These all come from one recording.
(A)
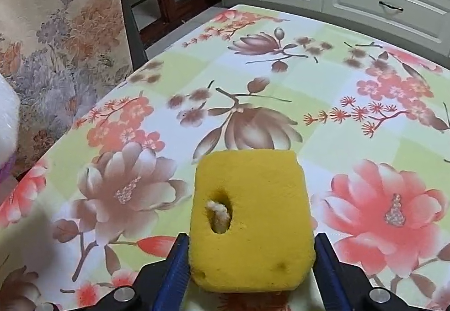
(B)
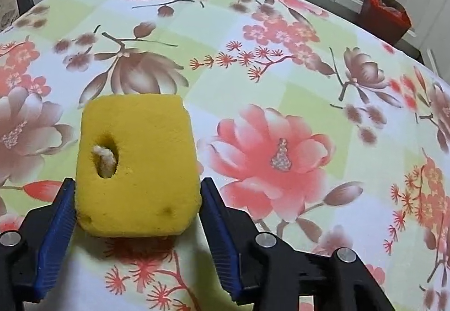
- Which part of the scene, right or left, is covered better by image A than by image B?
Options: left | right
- left
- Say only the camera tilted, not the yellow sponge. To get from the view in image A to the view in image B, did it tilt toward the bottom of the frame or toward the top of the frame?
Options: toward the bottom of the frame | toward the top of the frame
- toward the bottom of the frame
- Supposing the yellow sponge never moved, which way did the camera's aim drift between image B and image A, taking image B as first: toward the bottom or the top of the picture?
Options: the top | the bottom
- the top
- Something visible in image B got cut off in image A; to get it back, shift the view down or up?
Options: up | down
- down
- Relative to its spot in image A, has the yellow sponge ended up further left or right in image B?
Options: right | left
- left
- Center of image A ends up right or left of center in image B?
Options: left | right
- left
